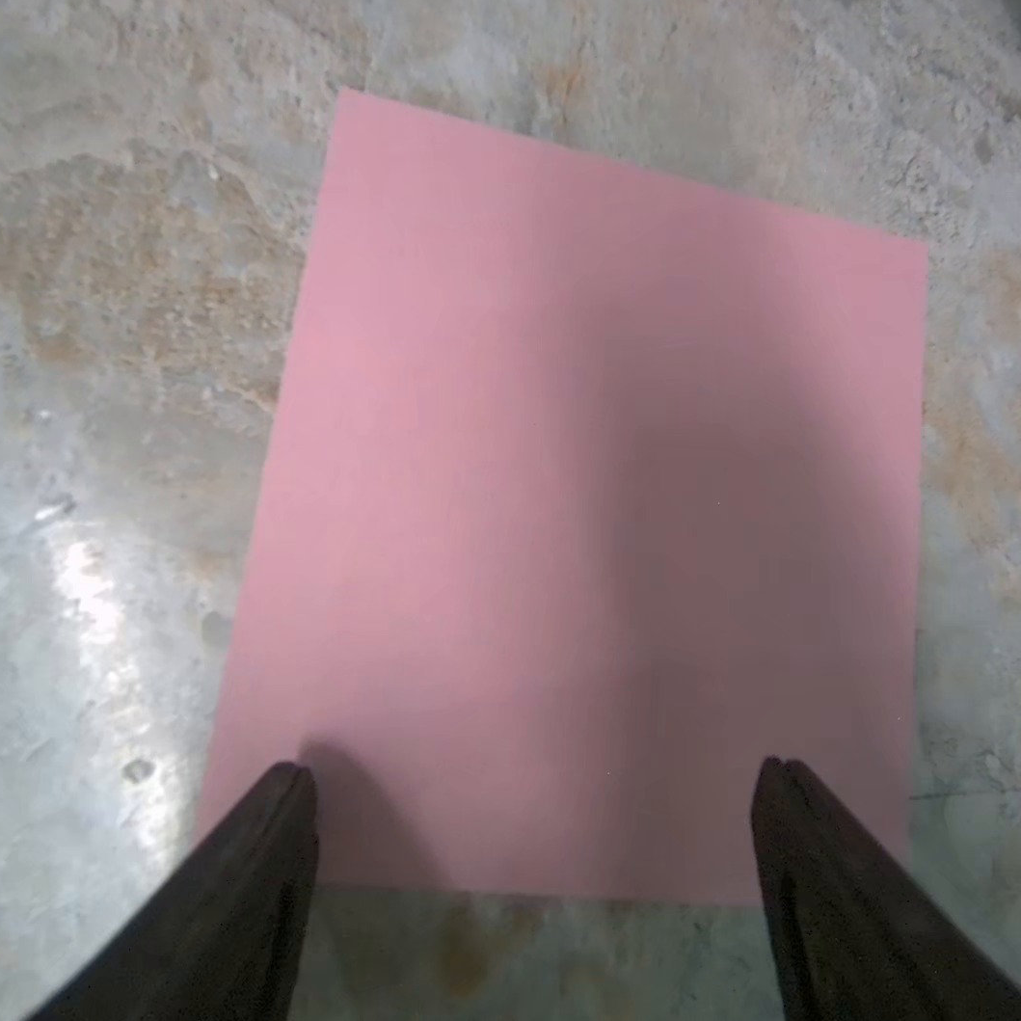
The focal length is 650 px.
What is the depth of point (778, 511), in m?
0.13
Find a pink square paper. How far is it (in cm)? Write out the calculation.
Location: (589, 476)
Endpoints: (264, 471), (916, 600)
Apparent size = √((916 − 264)² + (600 − 471)²) = 665 px
True size ≈ 12.2 cm
Distance from the camera = focal length × true size / apparent size = 650 × 12.2 / 665 = 11.9 cm
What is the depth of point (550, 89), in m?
0.13
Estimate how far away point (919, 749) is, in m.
0.12
